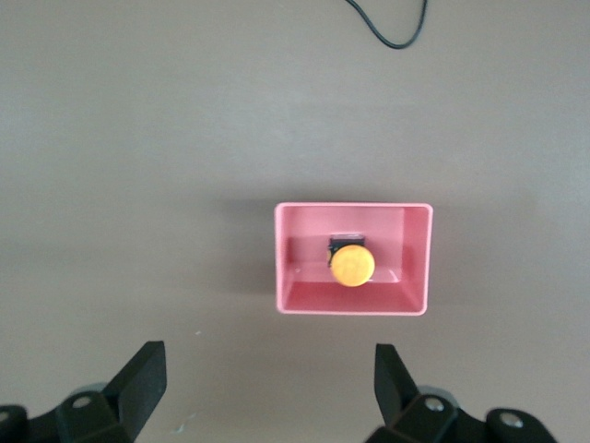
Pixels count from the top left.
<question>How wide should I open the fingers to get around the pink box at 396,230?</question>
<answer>Close to 0.144 m.</answer>
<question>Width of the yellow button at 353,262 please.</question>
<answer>0.039 m wide.</answer>
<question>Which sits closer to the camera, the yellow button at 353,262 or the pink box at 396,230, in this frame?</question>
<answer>Pretty sure it's the yellow button.</answer>
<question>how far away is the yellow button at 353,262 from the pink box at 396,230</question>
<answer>It comes to 0.099 m.</answer>
